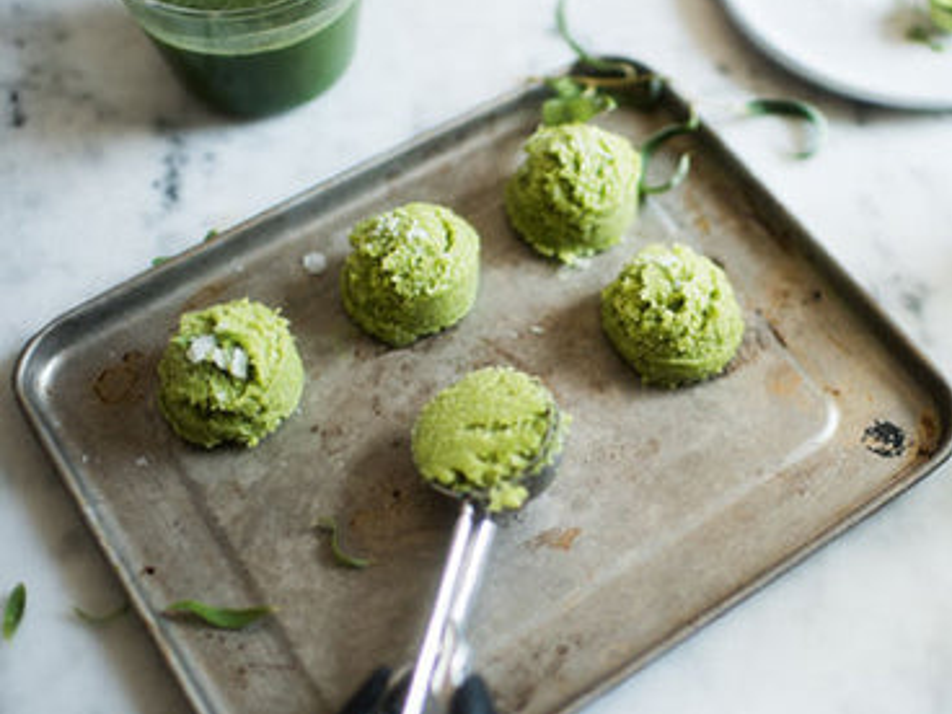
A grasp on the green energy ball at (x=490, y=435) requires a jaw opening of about 5.0 centimetres.
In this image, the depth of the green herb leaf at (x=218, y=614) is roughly 53.1 centimetres.
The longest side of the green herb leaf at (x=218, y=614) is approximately 3.2 centimetres.
